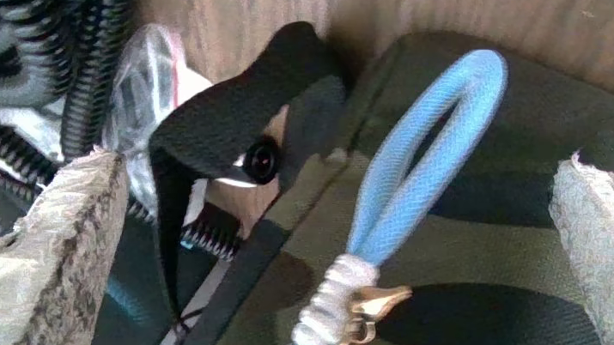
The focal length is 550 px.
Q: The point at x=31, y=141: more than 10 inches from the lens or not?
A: yes
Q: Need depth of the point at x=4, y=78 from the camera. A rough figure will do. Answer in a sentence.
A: The point at x=4, y=78 appears at a camera distance of 11 inches.
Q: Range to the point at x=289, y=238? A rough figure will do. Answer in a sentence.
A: The point at x=289, y=238 is at a depth of 6 inches.
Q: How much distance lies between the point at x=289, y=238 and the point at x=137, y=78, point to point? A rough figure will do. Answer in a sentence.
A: The distance of the point at x=289, y=238 from the point at x=137, y=78 is about 7 inches.
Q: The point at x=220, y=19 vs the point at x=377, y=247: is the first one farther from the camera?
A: yes
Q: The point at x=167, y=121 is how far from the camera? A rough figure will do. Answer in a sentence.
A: From the look of it, the point at x=167, y=121 is 7 inches from the camera.
